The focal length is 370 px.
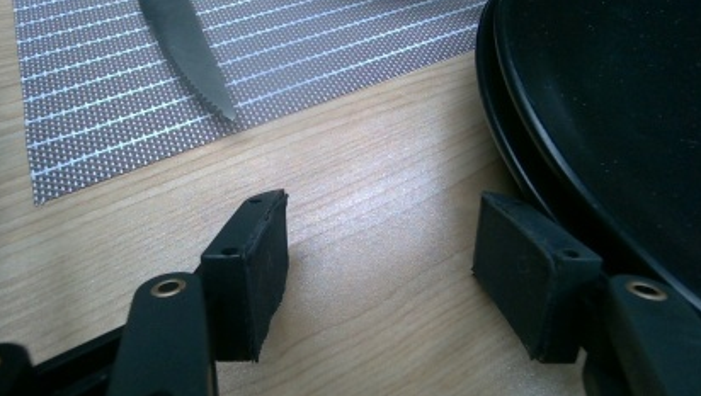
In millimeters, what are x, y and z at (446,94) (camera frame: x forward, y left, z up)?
(144, -37, 40)

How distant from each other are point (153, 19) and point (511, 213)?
163 millimetres

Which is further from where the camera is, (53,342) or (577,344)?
(53,342)

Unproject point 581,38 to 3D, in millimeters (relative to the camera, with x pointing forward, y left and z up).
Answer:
(127, -80, 55)

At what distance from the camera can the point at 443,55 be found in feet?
0.51

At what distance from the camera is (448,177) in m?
0.12

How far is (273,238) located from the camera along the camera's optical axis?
0.266ft

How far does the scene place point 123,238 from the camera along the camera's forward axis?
0.359 ft

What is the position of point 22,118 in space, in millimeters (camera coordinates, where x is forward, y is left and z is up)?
(132, 119, 29)

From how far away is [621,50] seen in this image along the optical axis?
12.7cm

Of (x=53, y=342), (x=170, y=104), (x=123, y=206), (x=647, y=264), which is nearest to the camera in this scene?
(x=647, y=264)

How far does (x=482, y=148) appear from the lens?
131 mm

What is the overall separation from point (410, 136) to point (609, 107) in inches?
2.44

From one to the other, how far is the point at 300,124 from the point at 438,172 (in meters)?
0.05

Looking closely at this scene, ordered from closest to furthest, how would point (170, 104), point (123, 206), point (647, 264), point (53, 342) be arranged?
point (647, 264) < point (53, 342) < point (123, 206) < point (170, 104)

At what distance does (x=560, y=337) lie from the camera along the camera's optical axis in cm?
6.9

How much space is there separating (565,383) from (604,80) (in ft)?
0.31

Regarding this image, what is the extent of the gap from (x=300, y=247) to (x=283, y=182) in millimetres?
24

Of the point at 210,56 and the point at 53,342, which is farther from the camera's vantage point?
the point at 210,56

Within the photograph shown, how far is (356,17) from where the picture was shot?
0.17 meters

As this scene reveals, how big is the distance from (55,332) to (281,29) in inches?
5.34

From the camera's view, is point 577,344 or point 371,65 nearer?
point 577,344

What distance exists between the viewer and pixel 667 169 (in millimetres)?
104
